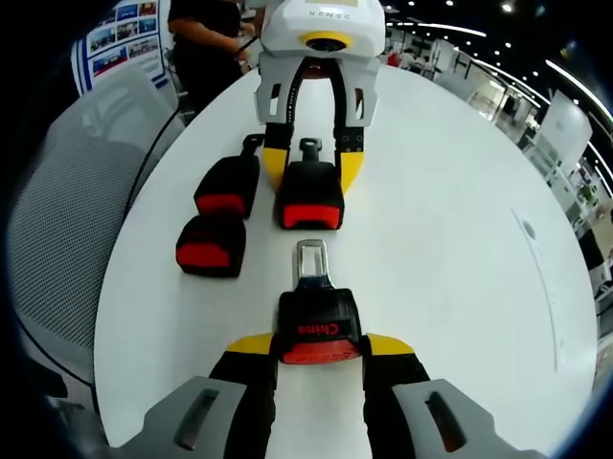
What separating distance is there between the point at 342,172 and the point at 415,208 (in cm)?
9.0

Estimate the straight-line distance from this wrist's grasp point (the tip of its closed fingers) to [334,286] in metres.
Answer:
0.036

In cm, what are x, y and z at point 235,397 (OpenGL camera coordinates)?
(-2.7, -5.4, -4.9)

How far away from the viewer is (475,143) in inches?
13.63

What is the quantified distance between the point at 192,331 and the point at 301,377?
3.40 inches

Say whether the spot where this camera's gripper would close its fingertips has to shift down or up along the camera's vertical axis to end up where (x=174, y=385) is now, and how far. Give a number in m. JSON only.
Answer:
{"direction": "down", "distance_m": 0.050}

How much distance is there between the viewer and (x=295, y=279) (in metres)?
0.150

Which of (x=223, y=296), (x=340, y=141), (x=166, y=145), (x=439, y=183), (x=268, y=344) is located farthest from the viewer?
(x=166, y=145)

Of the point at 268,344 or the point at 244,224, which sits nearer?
the point at 268,344

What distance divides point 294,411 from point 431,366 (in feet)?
0.349

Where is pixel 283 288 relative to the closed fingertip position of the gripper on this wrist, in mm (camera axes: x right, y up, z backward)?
(-26, 24, -20)

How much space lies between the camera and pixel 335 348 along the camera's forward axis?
9.9cm

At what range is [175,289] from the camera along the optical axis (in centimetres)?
13.7

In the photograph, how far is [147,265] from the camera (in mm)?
144

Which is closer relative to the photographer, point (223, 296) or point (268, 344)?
point (268, 344)

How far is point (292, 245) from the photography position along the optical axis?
166 mm

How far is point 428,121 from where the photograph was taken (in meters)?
0.359

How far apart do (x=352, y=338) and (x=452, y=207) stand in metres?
0.203

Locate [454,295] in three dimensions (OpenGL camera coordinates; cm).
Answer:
(12.7, -5.3, -14.6)

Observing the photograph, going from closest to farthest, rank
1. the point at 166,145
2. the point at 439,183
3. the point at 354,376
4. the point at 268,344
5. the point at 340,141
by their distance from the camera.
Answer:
the point at 268,344
the point at 354,376
the point at 340,141
the point at 439,183
the point at 166,145

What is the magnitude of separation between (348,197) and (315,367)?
0.156 m

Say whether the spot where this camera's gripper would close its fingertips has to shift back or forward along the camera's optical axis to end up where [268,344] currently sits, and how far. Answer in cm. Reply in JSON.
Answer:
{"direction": "back", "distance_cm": 3.7}

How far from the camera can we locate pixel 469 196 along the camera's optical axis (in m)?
0.223

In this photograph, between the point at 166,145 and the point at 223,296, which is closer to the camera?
the point at 223,296

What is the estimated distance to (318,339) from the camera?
99 millimetres

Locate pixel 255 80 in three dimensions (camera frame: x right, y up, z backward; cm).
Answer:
(-18.0, 48.1, -46.6)

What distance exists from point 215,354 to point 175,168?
237mm
